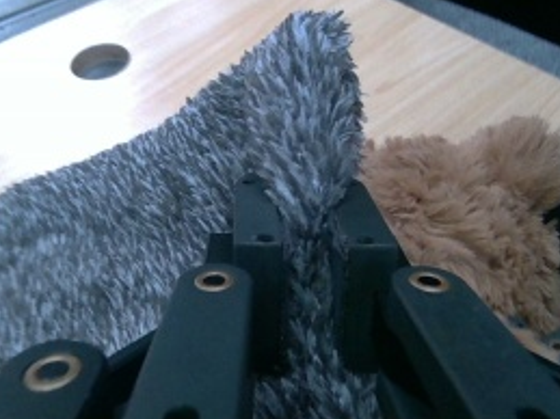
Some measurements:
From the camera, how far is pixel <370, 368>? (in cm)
8.7 cm.
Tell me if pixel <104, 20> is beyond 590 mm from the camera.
No.
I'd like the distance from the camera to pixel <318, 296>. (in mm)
91 mm.
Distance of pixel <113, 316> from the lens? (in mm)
118 mm.
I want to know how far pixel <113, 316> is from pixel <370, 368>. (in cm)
6.7 cm.
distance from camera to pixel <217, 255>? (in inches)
3.7 in.
